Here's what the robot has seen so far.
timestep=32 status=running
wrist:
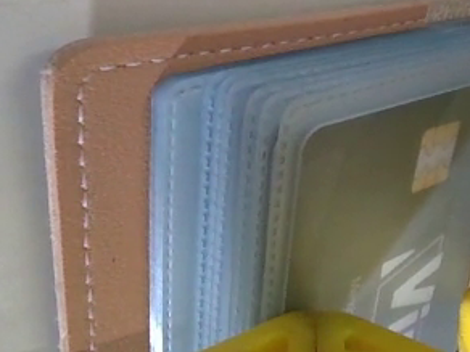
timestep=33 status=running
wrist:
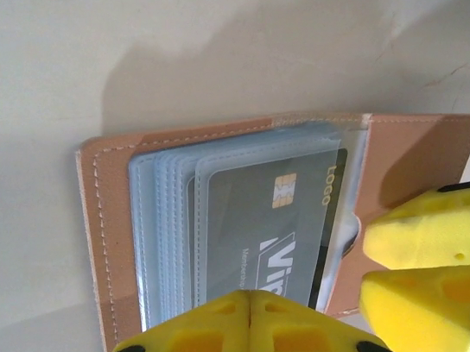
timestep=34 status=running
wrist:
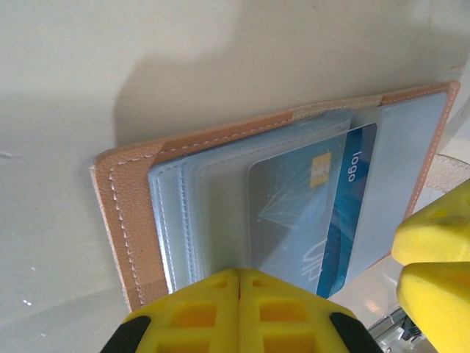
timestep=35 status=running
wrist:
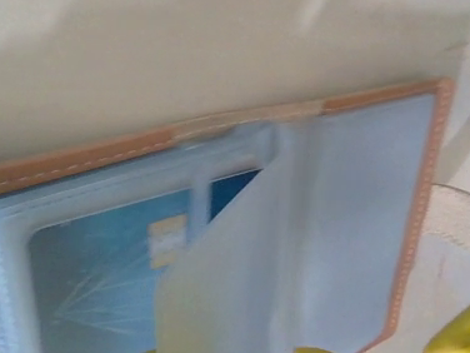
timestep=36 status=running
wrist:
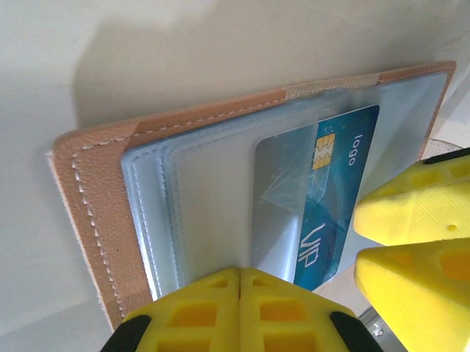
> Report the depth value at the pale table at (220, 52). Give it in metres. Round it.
Roughly 0.07 m.
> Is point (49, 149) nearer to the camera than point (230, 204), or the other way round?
Point (49, 149) is closer.
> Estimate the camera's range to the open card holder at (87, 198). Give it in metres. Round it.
Maybe 0.06 m.
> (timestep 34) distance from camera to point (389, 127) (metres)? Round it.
Estimated at 0.11 m.
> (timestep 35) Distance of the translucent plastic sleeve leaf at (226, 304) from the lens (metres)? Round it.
Estimated at 0.10 m.
